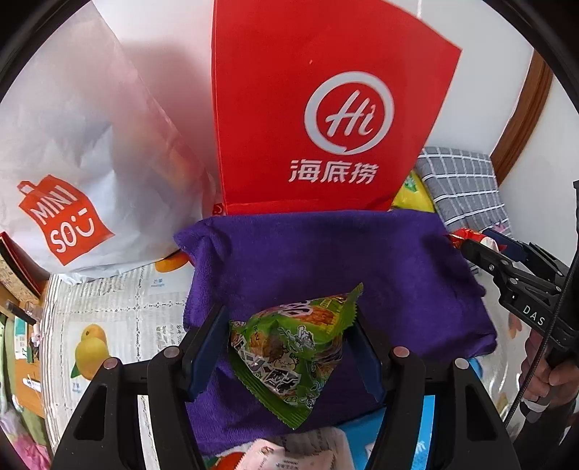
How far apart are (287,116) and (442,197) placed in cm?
27.4

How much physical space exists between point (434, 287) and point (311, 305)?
240 millimetres

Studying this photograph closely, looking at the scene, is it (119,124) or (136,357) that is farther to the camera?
(136,357)

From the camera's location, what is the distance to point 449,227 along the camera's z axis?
270 mm

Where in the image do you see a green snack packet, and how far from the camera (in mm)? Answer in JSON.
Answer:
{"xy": [290, 356], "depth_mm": 92}

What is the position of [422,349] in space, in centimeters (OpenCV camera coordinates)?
(15.4, 11.1, 19.9)

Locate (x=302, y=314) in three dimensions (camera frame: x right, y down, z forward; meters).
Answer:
(0.007, 0.027, 0.092)

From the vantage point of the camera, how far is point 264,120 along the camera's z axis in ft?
0.502

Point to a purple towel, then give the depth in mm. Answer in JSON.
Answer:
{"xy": [326, 260], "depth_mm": 251}

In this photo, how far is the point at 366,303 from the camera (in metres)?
0.227

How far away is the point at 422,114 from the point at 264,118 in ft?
0.521

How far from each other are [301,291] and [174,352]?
0.170 metres

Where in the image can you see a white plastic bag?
(80, 152)

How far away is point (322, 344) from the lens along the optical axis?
8.0 centimetres

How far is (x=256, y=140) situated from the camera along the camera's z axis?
6.61 inches

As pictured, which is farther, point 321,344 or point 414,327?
point 414,327

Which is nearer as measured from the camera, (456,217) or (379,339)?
(379,339)

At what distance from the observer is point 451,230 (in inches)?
10.52

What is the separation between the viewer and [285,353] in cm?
9.2

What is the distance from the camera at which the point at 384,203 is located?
26.8 centimetres
